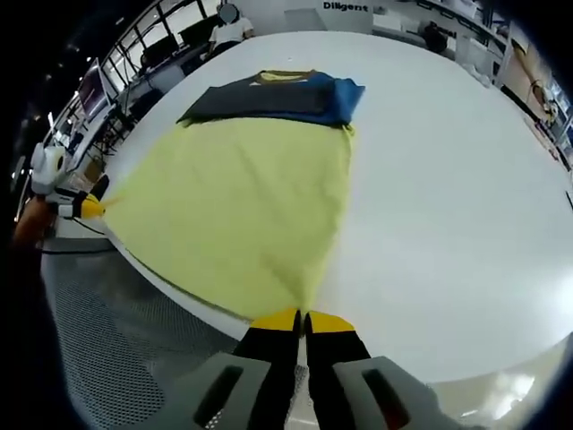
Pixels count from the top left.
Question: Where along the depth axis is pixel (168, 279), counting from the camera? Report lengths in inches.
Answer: Approximately 7.0 in.

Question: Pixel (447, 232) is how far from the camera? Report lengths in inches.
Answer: Approximately 6.1 in.

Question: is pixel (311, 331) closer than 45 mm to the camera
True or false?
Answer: False.

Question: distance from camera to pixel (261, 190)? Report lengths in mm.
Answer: Approximately 203 mm.

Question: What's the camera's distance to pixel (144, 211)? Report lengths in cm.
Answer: Approximately 22.4 cm.

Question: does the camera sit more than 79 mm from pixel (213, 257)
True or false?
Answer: True.

